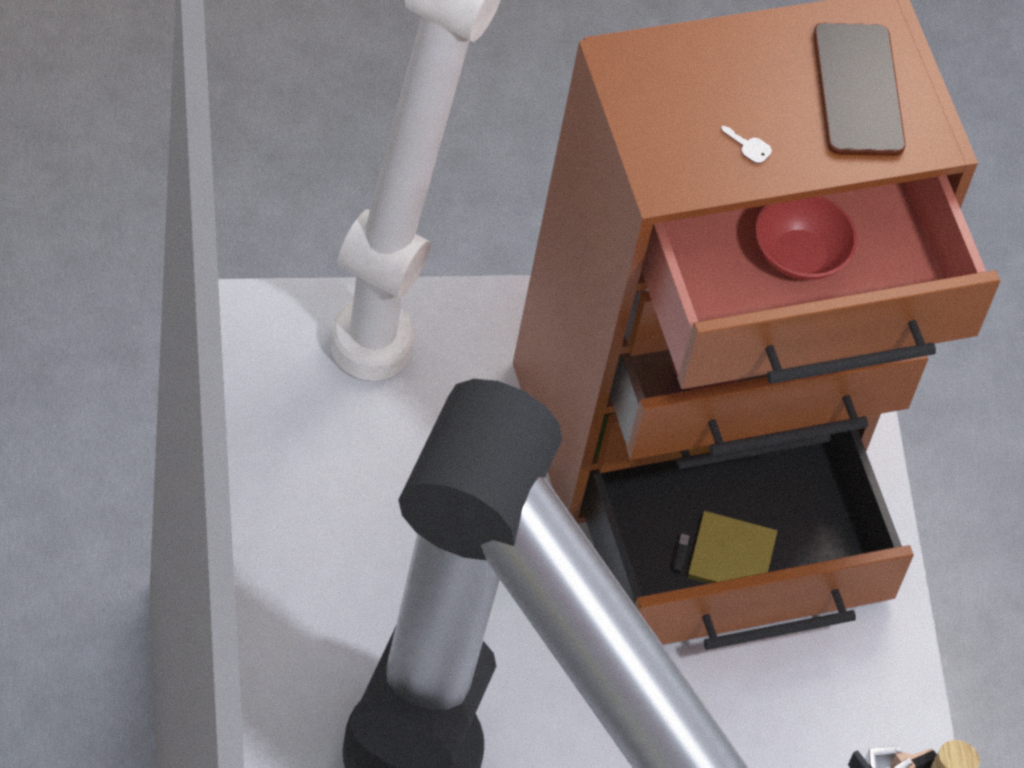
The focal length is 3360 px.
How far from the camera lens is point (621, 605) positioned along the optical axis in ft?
9.02

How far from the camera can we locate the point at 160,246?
4315mm

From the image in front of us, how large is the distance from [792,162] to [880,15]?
0.20m

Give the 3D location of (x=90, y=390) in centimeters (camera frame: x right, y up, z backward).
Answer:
(-52.5, -0.8, -418.8)

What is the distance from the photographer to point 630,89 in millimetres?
3001

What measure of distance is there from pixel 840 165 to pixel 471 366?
0.61m

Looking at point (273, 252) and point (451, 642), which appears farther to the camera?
point (273, 252)

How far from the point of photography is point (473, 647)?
297.3cm

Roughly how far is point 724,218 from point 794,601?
0.44m

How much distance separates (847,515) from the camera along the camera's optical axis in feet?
11.16

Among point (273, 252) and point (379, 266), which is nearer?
point (379, 266)

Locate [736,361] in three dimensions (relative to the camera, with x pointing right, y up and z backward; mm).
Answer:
(197, 20, -2944)

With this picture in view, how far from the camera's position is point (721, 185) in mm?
2955

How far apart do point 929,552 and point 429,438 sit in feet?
5.15

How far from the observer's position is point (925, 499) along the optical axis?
4240 millimetres

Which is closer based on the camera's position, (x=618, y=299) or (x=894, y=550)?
(x=618, y=299)

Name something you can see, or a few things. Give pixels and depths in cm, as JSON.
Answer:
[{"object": "key", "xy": [750, 147], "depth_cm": 297.7}, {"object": "phone", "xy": [859, 89], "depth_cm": 301.9}]

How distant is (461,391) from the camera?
276.4 cm
